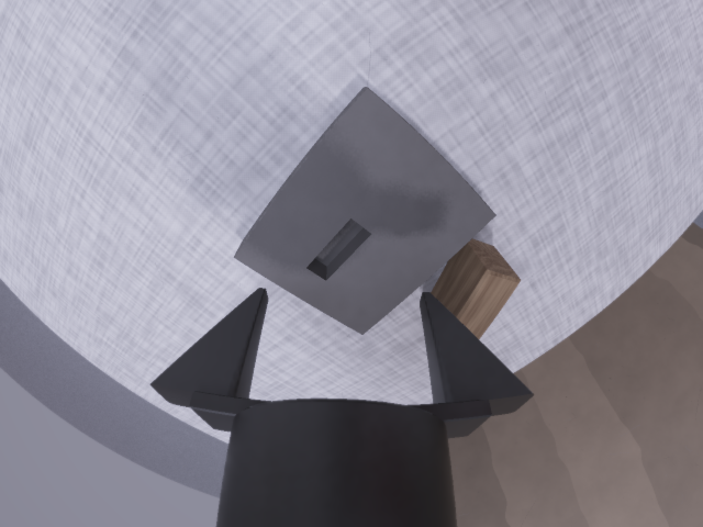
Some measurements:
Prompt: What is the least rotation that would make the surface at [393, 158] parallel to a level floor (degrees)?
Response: roughly 0°

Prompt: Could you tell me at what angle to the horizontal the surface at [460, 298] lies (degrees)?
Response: roughly 89°

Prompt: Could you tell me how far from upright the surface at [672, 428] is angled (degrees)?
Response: roughly 0°

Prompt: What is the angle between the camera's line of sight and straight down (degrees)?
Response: roughly 33°

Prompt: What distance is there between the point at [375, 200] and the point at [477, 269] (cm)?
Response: roughly 6 cm

